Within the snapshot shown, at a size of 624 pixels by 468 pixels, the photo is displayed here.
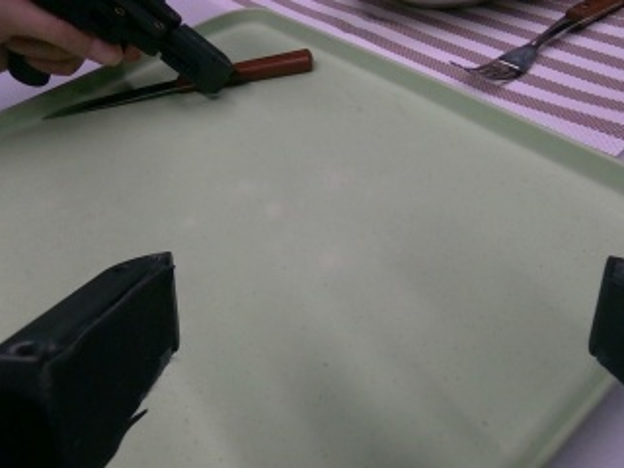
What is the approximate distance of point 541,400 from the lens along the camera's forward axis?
131 mm

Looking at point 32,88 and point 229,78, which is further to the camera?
point 32,88

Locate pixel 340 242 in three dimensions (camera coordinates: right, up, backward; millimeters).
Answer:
(13, -4, -190)

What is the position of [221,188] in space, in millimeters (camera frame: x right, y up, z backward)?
(-48, 25, -232)

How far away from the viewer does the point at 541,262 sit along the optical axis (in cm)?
16.2

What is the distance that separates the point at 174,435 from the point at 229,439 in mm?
20

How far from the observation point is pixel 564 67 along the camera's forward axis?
0.801 ft

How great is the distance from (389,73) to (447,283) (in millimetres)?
157

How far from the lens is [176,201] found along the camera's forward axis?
0.763 feet

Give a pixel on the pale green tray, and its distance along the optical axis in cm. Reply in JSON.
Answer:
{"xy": [496, 194], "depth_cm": 18.9}

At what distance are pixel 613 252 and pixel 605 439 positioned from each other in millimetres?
73

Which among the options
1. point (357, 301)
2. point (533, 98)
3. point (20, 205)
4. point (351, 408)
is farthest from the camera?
point (20, 205)

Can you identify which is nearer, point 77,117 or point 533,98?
point 533,98

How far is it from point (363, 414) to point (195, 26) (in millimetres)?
344

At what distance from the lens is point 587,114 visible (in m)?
0.21

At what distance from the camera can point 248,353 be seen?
0.17 meters

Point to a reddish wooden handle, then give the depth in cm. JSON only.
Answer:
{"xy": [270, 65], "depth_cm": 29.5}

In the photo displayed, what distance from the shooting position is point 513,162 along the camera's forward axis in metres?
0.20

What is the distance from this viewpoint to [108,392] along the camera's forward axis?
0.07 m

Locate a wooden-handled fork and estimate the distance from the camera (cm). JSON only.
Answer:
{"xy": [531, 49], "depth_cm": 26.0}
